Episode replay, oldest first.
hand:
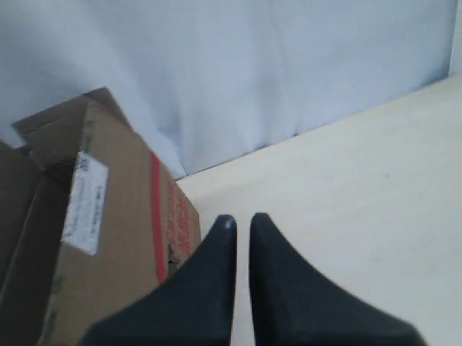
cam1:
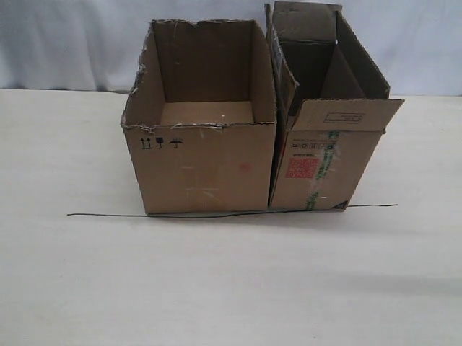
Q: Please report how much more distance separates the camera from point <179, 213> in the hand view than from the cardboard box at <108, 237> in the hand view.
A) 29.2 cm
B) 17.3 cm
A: B
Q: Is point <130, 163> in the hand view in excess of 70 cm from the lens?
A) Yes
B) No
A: B
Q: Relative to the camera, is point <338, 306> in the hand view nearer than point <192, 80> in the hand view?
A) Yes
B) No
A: A
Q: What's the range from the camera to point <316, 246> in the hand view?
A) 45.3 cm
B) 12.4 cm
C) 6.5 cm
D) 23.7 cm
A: A
